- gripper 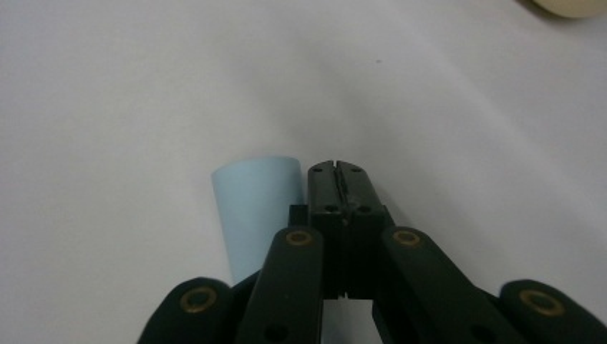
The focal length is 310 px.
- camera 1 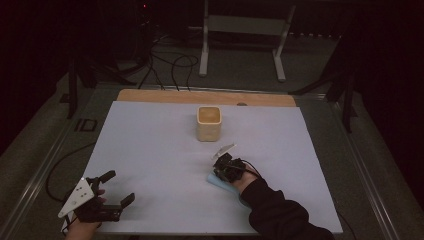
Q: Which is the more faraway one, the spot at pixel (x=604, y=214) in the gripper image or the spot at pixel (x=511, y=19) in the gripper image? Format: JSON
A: {"result": "spot at pixel (x=511, y=19) in the gripper image"}
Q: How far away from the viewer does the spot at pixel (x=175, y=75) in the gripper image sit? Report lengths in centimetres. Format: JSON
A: {"result_cm": 13.5}
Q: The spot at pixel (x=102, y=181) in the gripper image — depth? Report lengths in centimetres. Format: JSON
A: {"result_cm": 12.4}
